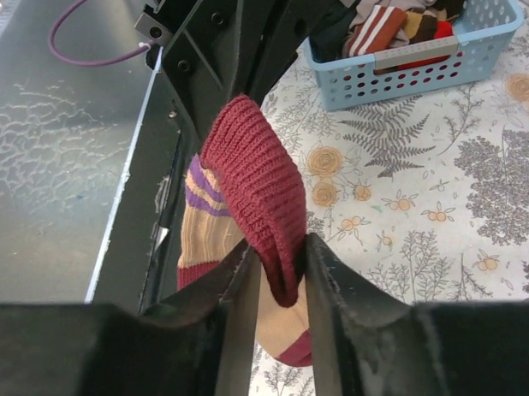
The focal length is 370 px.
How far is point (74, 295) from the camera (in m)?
0.401
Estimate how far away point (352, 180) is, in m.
0.402
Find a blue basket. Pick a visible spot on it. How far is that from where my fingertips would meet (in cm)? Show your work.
Where the fingertips would meet: pixel (282, 240), depth ≈ 14.9 cm
Blue basket: pixel (352, 87), depth ≈ 40.5 cm
Ahead = object depth − fingertip depth = 40.5 − 14.9 = 25.6 cm
Right of the fingertips ≈ 7.5 cm
Down from the fingertips ≈ -13.6 cm
Straight-line distance = √(ahead² + right² + down²) = √(25.6² + 7.5² + (-13.6)²) = 29.9 cm
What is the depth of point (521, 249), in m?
0.338
